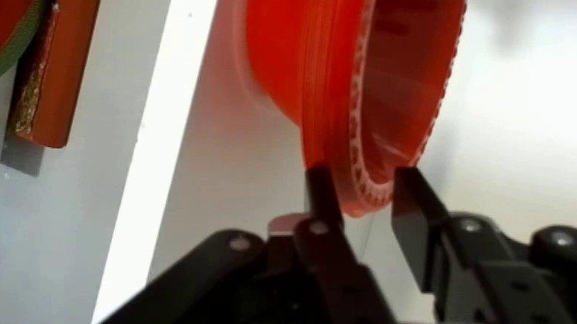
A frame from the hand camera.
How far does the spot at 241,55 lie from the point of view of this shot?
It's 20.6 cm away.
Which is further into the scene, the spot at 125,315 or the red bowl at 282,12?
The red bowl at 282,12 is farther.
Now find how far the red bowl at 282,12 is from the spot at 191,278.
Just about 10.9 cm.
